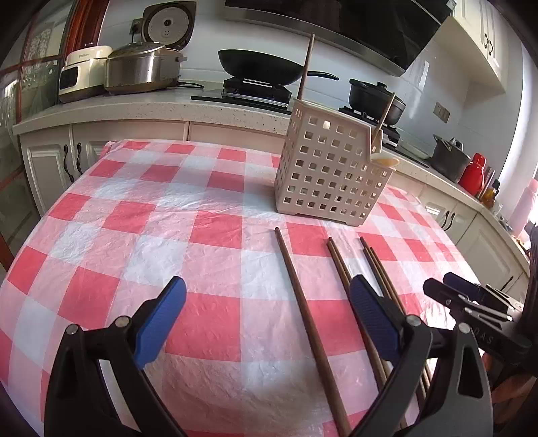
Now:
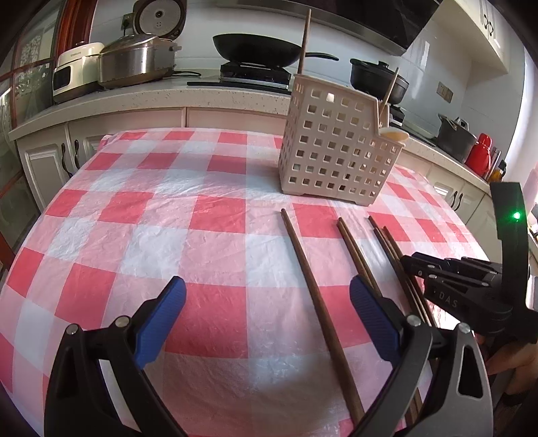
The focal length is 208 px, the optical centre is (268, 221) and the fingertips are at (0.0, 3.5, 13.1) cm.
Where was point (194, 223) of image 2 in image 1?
[194, 237]
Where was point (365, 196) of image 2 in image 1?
[355, 217]
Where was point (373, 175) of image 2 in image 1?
[364, 197]
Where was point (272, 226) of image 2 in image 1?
[266, 243]
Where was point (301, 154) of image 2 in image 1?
[296, 177]
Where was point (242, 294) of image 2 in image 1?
[236, 305]
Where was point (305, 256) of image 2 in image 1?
[295, 272]
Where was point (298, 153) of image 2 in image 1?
[293, 175]
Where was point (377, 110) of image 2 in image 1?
[370, 137]
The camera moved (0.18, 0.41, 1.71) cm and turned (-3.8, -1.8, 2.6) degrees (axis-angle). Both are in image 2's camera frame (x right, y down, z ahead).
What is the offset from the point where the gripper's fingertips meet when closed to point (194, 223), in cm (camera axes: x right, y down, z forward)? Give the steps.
Same point in image 1: (194, 237)
Lens distortion: small
Without the rotation = (194, 237) rotated by (3.8, 1.8, -2.6) degrees = (202, 226)
Disparity in x = 202 - 194 = 8 px, too small to triangulate
Depth ≈ 19.8 cm
Right of the camera ≈ -7.4 cm
Down from the camera ≈ 0.2 cm
Offset = (right, down, depth) - fingertips = (-7.4, 0.2, 19.8) - (0.0, 3.5, 13.1) = (-7.4, -3.3, 6.7) cm
Between the fingers? no
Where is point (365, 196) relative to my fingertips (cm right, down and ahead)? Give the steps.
Same point in image 1: (355, 217)
Lens distortion: small
Without the rotation = (355, 217) rotated by (3.8, 1.8, -2.6) degrees = (363, 199)
Disparity in y = 199 - 196 = 3 px, too small to triangulate
Depth ≈ 26.7 cm
Right of the camera ≈ 13.6 cm
Down from the camera ≈ -3.5 cm
Offset = (right, down, depth) - fingertips = (13.6, -3.5, 26.7) - (0.0, 3.5, 13.1) = (13.6, -7.0, 13.6) cm
Between the fingers? no
